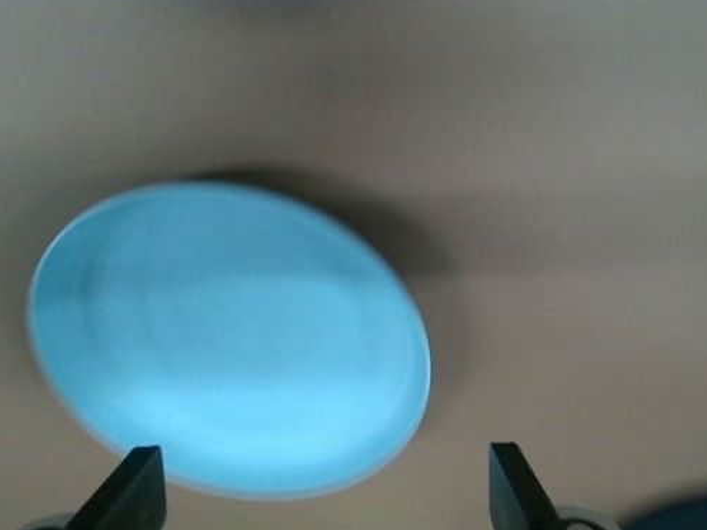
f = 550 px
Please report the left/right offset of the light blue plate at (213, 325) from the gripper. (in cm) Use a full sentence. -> Centering the tool tip on the light blue plate calls for a sideways translation of 6.7 cm left.
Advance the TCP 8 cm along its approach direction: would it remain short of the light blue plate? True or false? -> true
